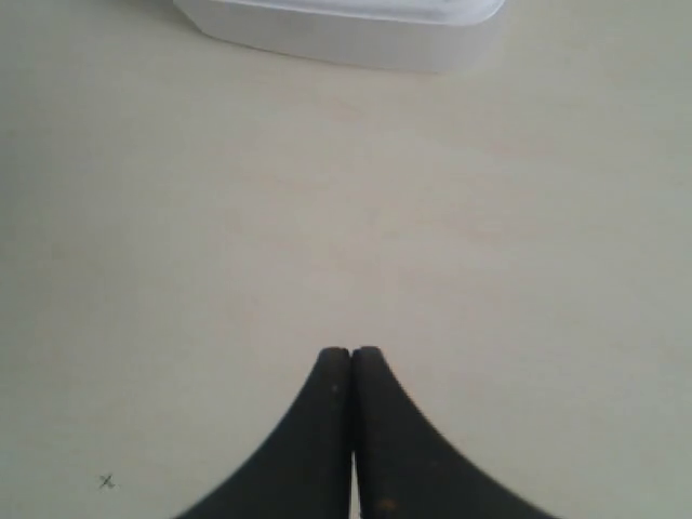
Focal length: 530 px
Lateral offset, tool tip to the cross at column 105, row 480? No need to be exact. Left: 133 mm
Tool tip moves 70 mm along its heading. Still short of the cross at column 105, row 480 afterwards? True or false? True
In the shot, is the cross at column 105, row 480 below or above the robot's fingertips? Below
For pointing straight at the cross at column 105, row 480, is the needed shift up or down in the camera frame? Down
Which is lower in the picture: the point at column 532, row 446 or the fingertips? The point at column 532, row 446
